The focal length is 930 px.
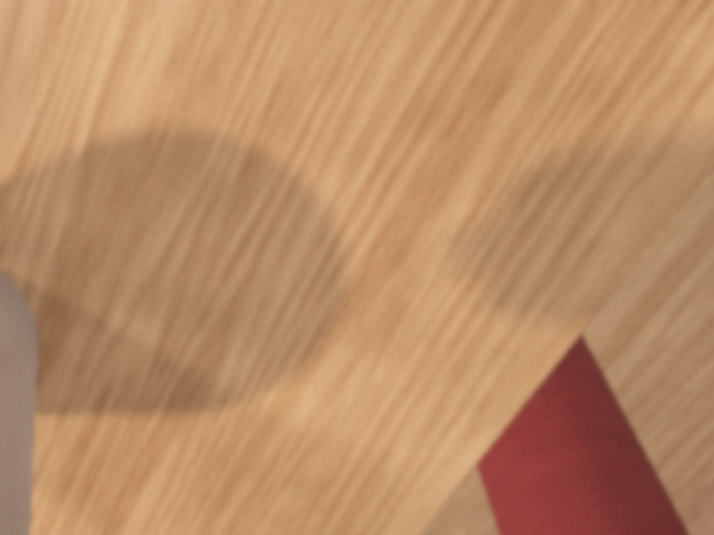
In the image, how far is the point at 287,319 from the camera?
0.20 m

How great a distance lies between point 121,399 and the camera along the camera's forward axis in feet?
0.68

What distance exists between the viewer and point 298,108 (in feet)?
0.57

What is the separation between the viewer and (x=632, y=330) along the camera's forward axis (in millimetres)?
1301
